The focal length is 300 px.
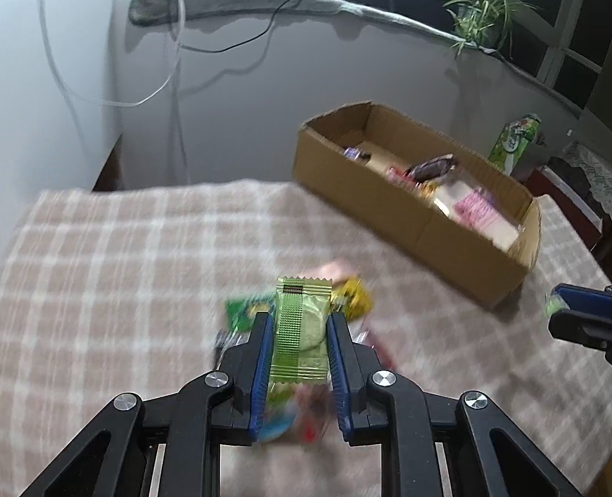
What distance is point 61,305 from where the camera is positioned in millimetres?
173

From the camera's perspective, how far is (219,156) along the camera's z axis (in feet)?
2.275

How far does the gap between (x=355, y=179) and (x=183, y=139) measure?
533mm

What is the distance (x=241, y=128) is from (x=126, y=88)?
288mm

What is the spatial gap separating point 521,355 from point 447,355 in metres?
0.090

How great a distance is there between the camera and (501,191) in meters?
0.326

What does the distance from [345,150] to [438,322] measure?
9.61 inches

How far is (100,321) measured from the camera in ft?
0.576

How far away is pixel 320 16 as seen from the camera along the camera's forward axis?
0.492m

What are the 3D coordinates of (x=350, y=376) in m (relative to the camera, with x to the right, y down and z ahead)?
(0.013, 0.037, 0.083)

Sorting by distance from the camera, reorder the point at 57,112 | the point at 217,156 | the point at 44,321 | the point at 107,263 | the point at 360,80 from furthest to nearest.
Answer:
the point at 217,156 > the point at 360,80 > the point at 57,112 > the point at 107,263 > the point at 44,321

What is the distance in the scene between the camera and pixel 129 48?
440 mm

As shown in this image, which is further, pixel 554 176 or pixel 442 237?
pixel 554 176

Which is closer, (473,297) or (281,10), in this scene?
(473,297)

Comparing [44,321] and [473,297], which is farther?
[473,297]

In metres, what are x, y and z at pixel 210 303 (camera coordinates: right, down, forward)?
(-0.068, 0.040, 0.207)

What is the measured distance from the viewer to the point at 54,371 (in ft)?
0.460

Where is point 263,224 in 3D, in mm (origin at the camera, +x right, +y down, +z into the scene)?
(-38, -21, 267)

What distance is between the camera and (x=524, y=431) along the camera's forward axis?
0.163 m

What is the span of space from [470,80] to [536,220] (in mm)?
624

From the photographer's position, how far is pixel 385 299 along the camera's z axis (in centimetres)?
23.7

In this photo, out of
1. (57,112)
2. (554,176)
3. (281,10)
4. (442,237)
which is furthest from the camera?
(554,176)

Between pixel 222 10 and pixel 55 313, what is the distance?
57.9cm
